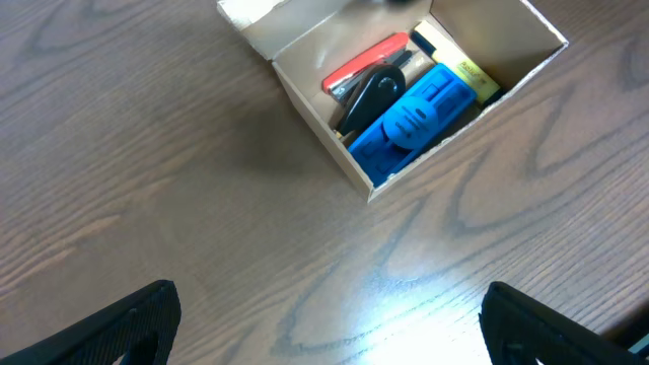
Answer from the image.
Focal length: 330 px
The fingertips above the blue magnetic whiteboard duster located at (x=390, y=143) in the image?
No.
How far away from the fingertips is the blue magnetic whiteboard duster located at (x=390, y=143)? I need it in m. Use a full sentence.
From the end effector fingertips to the blue magnetic whiteboard duster located at (x=390, y=143) it is 0.248 m.
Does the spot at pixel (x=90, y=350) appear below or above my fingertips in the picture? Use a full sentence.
In the picture, the spot at pixel (x=90, y=350) is below the fingertips.
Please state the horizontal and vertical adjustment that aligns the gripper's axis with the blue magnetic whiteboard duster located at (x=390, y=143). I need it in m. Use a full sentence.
To line the gripper up with the blue magnetic whiteboard duster located at (x=390, y=143) in its own frame, it should move 0.063 m to the right and 0.036 m down.
